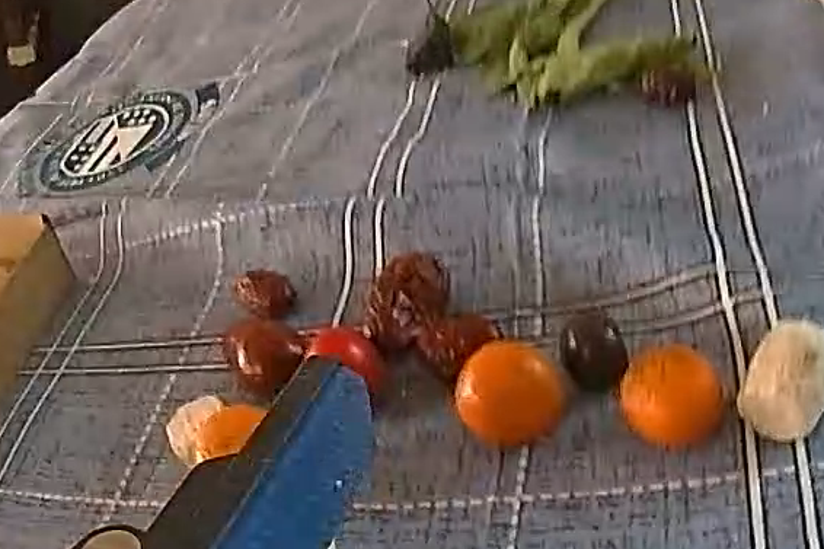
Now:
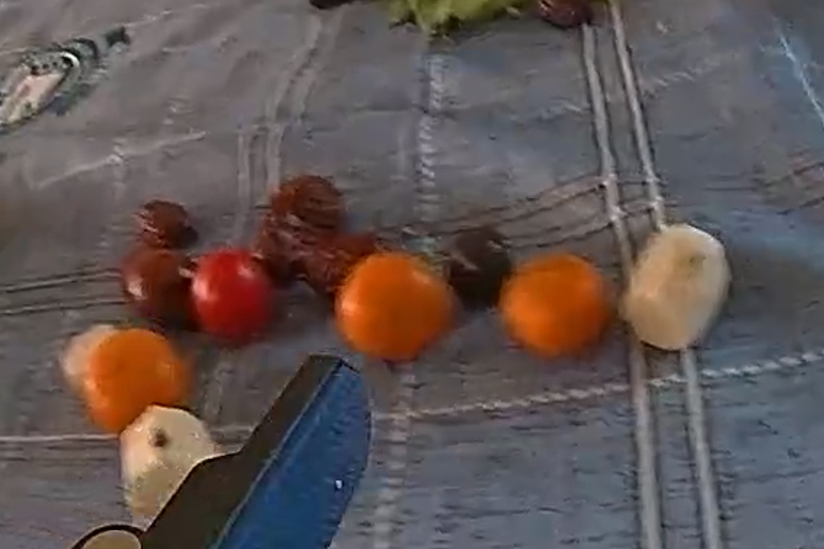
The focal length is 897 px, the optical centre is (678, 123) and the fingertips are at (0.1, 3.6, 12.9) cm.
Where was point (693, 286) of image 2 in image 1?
[807, 381]
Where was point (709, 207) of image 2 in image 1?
[818, 297]
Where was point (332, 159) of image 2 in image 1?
[437, 235]
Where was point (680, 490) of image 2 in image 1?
out of view
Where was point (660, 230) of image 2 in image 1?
[772, 323]
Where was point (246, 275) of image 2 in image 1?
[357, 354]
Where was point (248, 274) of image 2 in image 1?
[358, 352]
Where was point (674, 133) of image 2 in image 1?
[780, 220]
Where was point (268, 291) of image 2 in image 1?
[379, 370]
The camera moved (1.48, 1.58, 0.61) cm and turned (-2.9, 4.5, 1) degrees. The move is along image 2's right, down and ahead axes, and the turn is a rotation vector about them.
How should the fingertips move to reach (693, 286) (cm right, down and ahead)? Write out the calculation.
Same point in image 1: (807, 381)
Lens distortion: too large to triangulate
Depth ≈ 24.8 cm
Right of the camera = (x - centre x) * depth / focal length = (693 - 678) * 24.8 / 897 = 0.4 cm
Down from the camera = (y - centre y) * depth / focal length = (286 - 123) * 24.8 / 897 = 4.5 cm
From the fingertips = (right, down, depth) - fingertips = (0.4, 4.5, 24.8) - (0.1, 3.6, 12.9) = (0.3, 0.9, 11.9) cm
Would closing now pinch that exact spot? no
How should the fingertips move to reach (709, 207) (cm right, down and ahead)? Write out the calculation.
Same point in image 1: (818, 297)
Lens distortion: too large to triangulate
Depth ≈ 29.7 cm
Right of the camera = (x - centre x) * depth / focal length = (709 - 678) * 29.7 / 897 = 1.0 cm
Down from the camera = (y - centre y) * depth / focal length = (207 - 123) * 29.7 / 897 = 2.8 cm
From the fingertips = (right, down, depth) - fingertips = (1.0, 2.8, 29.7) - (0.1, 3.6, 12.9) = (0.9, -0.8, 16.8) cm
Would closing now pinch that exact spot? no
